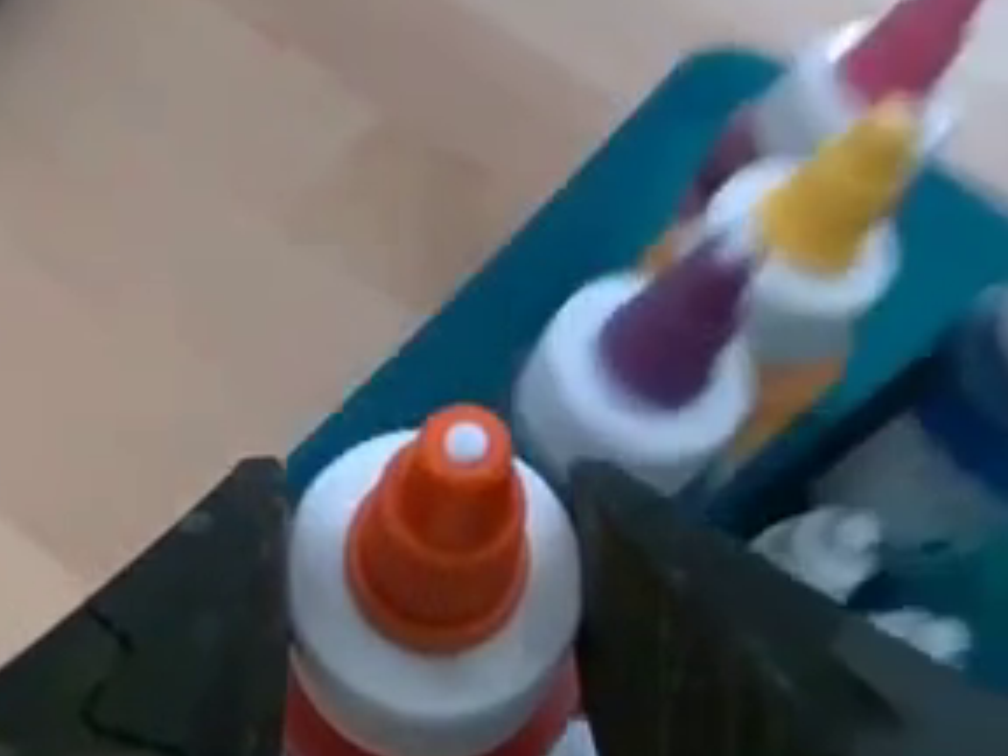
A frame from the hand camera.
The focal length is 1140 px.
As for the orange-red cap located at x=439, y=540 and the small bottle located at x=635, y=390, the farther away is the small bottle.
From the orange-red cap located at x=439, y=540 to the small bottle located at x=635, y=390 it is 0.06 metres.
